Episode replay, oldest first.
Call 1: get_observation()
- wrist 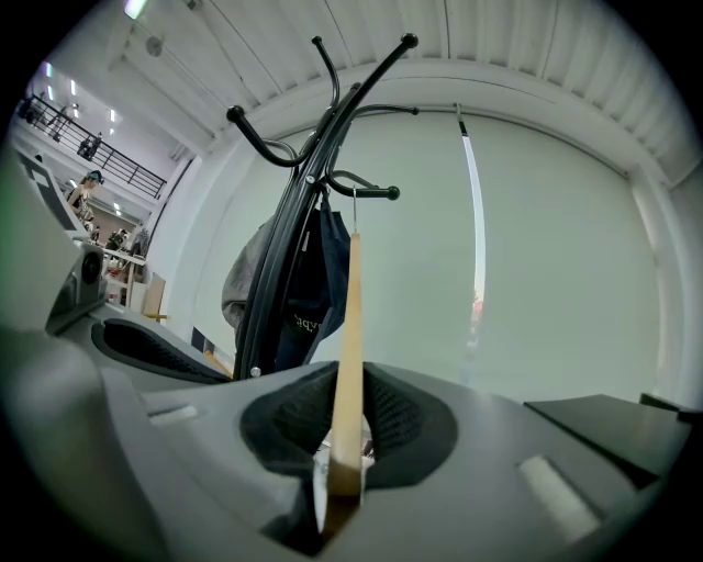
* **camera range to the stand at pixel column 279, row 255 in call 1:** 7.0 inches
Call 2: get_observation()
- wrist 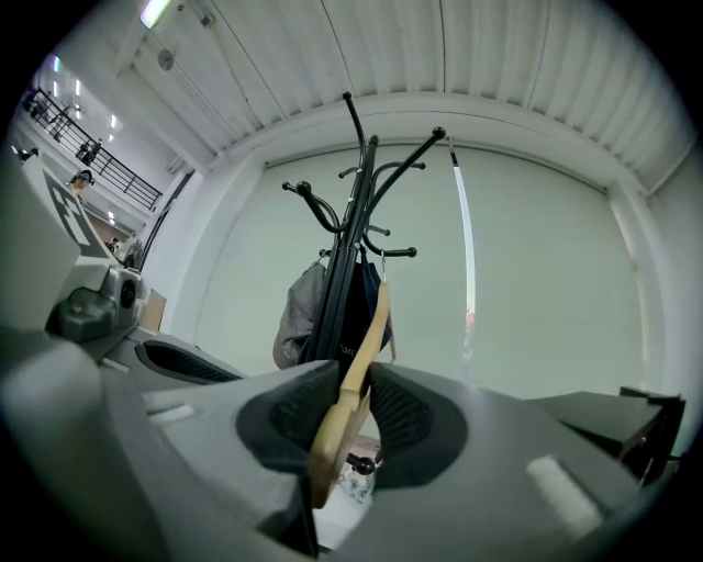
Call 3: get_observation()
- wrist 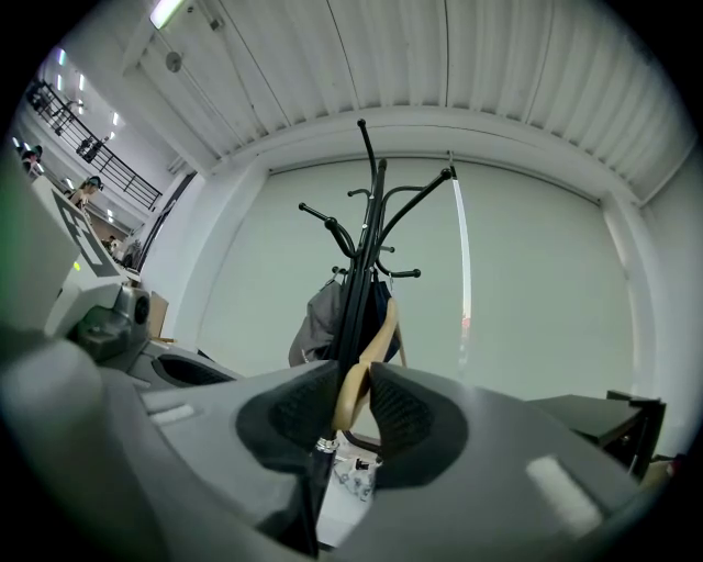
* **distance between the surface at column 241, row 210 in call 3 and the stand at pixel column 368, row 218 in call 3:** 59.0 inches
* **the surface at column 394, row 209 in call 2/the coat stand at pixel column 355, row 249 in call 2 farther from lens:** the surface at column 394, row 209 in call 2
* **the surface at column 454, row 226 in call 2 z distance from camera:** 29.1 inches
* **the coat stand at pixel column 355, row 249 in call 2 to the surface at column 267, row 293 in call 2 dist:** 31.2 inches
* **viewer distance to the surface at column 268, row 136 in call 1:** 48.9 inches
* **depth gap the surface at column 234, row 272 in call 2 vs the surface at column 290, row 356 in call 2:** 29.2 inches
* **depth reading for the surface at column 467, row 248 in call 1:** 21.3 inches
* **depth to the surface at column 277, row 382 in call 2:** 2.5 inches
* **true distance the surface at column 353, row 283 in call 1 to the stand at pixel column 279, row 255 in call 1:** 3.9 inches
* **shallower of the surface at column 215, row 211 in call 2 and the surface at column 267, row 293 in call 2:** the surface at column 267, row 293 in call 2
